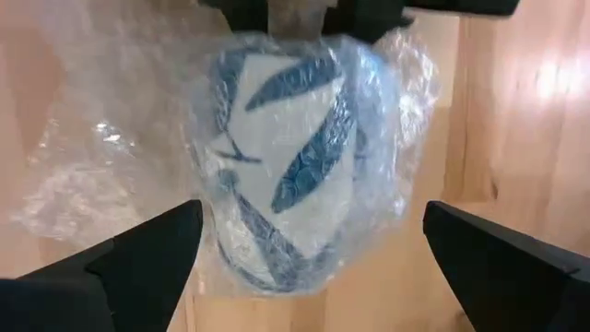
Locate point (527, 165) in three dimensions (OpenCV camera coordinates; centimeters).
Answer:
(15.6, -0.1, 19.8)

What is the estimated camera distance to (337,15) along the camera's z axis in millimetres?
147

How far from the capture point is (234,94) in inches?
4.56

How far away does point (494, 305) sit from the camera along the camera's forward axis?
0.08 m

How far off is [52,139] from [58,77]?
0.03 m

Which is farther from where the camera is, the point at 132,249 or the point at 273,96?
the point at 273,96

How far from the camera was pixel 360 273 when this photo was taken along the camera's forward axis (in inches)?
7.96

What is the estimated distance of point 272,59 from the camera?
113 mm

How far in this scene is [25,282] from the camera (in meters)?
0.04

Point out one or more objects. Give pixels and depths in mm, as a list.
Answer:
- mug (281, 161): 119 mm

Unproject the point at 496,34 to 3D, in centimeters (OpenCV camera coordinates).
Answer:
(11.9, -7.8, 17.4)

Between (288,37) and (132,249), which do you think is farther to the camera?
(288,37)

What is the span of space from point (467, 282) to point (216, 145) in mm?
99

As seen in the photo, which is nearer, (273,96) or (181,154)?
(273,96)

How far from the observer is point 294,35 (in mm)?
160

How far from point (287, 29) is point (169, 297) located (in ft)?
0.45

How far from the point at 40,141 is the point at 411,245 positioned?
22.9cm

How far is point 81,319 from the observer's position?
5.2cm
